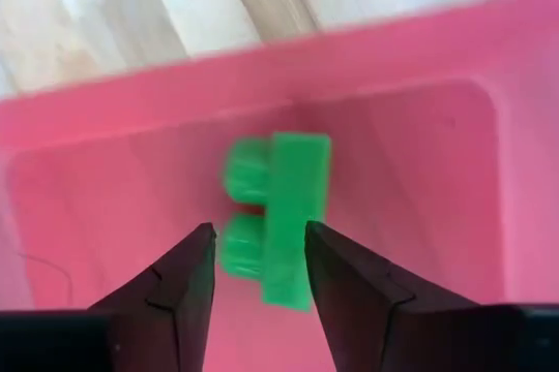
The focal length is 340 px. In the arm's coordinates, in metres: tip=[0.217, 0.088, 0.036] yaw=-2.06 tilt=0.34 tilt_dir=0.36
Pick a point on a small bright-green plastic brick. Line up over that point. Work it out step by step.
Small bright-green plastic brick: pixel (278, 166)
Where the gripper would land: (276, 221)
Gap right in the image ≈ 0.000 m
Gap up in the image ≈ 0.021 m
Image right, in the arm's axes = (cos(yaw), sin(yaw)) = (cos(-2.06), sin(-2.06)) = (-0.470, -0.883)
Image up, in the arm's axes = (-sin(yaw), cos(yaw)) = (0.883, -0.470)
Move = gap right · image right + gap up · image up = 0.000 · (-0.470, -0.883) + 0.021 · (0.883, -0.470) = (0.019, -0.010) m
Target = tip + move = (0.217, 0.088) + (0.019, -0.010) = (0.236, 0.078) m
Length of the move = √(0.019² + (-0.010)²) = 0.021 m
Lined up before moving (within 0.02 m)? 0.021 ≥ 0.02, so no
